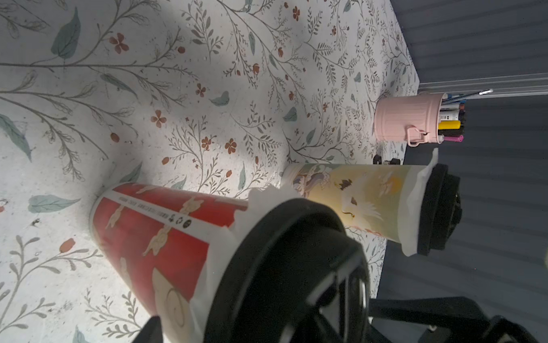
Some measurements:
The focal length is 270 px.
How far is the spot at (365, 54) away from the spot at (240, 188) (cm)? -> 39.3 centimeters
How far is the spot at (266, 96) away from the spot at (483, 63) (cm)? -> 68.9 centimeters
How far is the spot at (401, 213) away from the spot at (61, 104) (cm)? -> 30.1 centimeters
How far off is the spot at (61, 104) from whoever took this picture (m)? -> 0.170 meters
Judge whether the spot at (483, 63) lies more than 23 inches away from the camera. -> Yes
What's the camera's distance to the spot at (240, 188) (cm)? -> 32.4 centimeters
